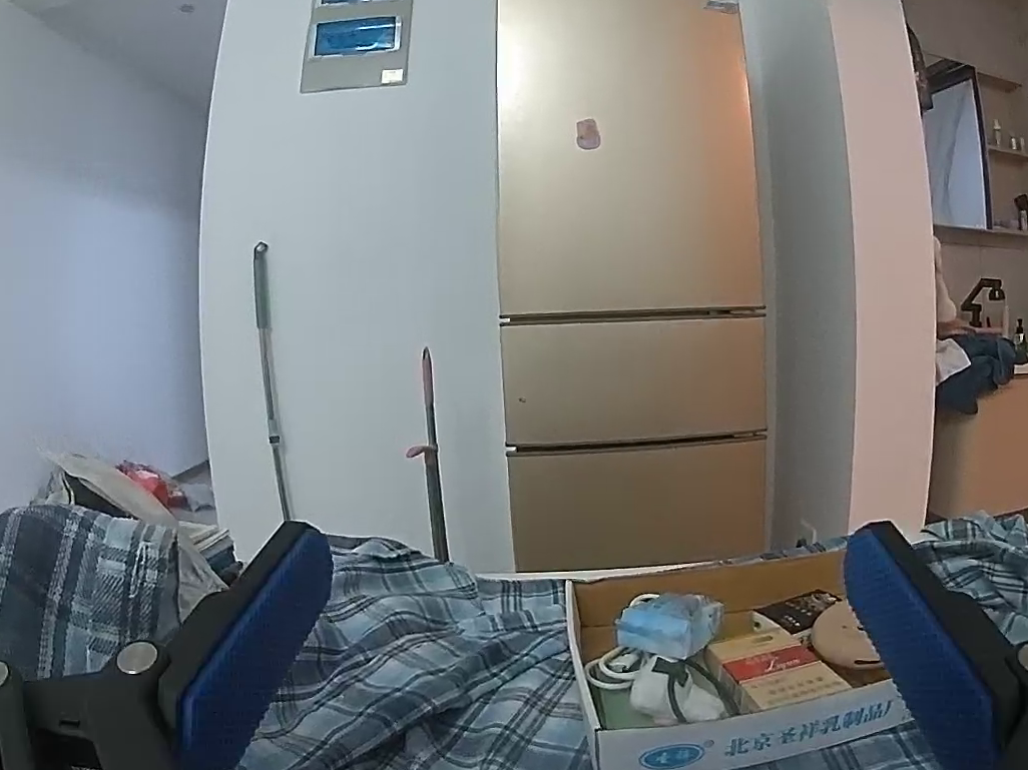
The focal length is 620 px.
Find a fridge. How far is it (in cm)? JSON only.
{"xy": [626, 232], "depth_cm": 117.2}
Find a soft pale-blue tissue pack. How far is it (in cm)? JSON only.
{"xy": [670, 626], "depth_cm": 31.9}
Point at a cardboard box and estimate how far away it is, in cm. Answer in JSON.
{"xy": [626, 757], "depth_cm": 24.6}
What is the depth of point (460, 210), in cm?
164.0
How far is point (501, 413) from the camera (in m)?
1.668
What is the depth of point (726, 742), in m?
0.250
